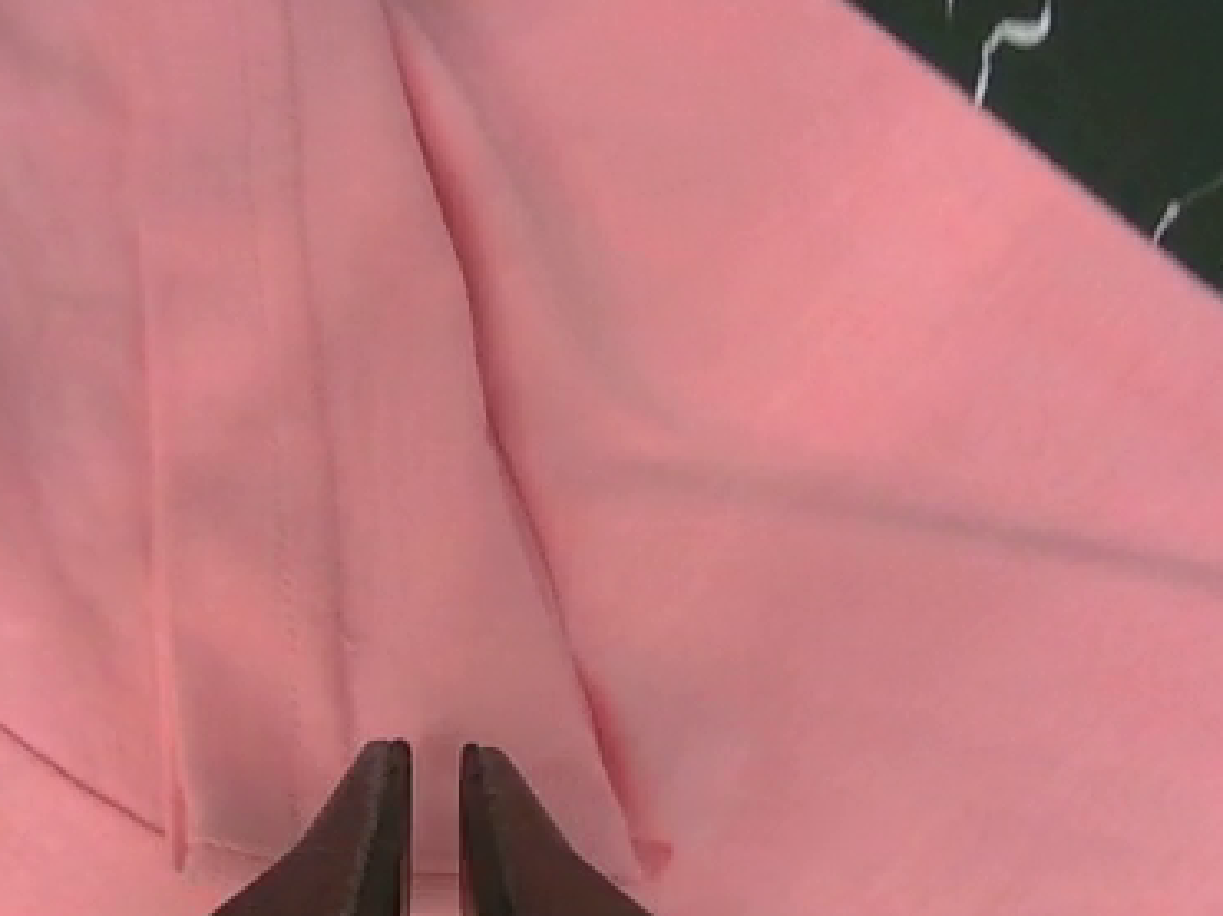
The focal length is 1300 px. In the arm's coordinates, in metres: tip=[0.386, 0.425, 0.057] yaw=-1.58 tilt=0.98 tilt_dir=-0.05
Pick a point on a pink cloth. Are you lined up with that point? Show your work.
Pink cloth: at (47, 332)
Where the gripper would land if lowered straight down: (424, 774)
Gap right in the picture: about -0.053 m
Gap up in the picture: about 0.062 m
Picture right, in the arm's axes = (cos(yaw), sin(yaw)) = (cos(-1.58), sin(-1.58)) = (-0.009, -1.000)
Picture up, in the arm's axes = (-sin(yaw), cos(yaw)) = (1.000, -0.009)
Move = gap right * picture right + gap up * picture up = -0.053 * (-0.009, -1.000) + 0.062 * (1.000, -0.009) = (0.062, 0.052) m
New position = tip + move = (0.386, 0.425) + (0.062, 0.052) = (0.448, 0.477) m
Length of the move = sqrt(0.062^2 + 0.052^2) = 0.081 m
Lined up (within 0.02 m)? 0.081 >= 0.02, so no
